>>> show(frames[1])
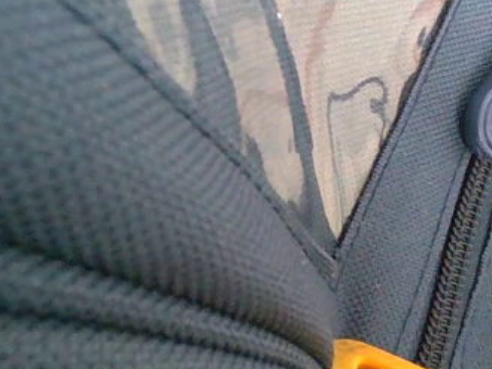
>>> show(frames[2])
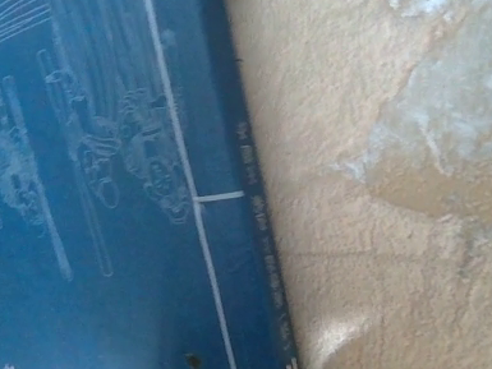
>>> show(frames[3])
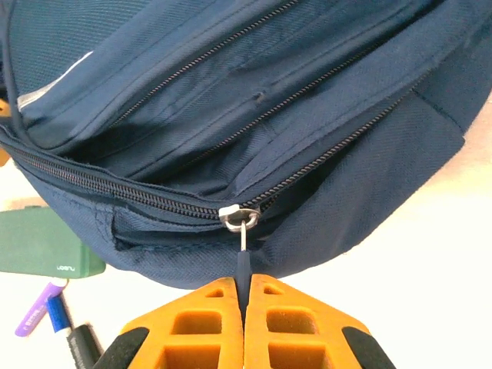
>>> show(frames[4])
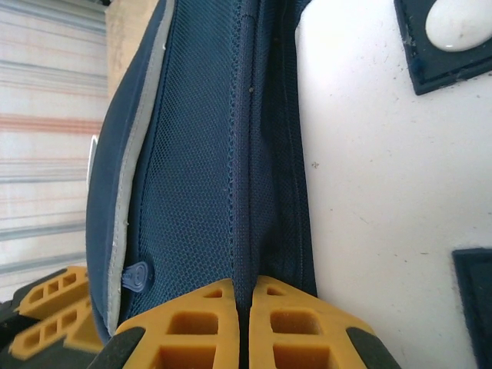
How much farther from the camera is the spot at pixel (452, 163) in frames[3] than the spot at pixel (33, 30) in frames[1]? 112 millimeters.
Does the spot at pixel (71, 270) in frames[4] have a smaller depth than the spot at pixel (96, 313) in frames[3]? Yes.
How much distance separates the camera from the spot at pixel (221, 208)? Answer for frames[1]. Around 63 millimeters.
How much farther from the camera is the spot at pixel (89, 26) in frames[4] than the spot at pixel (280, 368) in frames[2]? 558 millimeters.
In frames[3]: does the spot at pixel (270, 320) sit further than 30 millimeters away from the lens Yes.
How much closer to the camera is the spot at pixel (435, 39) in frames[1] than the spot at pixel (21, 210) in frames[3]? 215 millimeters.
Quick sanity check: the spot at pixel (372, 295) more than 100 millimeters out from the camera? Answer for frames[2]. No.
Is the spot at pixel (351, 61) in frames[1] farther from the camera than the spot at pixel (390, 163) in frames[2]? Yes.
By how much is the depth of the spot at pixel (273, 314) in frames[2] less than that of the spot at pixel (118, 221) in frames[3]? 36 millimeters.
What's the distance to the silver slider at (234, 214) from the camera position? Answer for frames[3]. Around 99 millimeters.
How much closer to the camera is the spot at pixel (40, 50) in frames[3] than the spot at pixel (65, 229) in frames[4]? 469 millimeters.
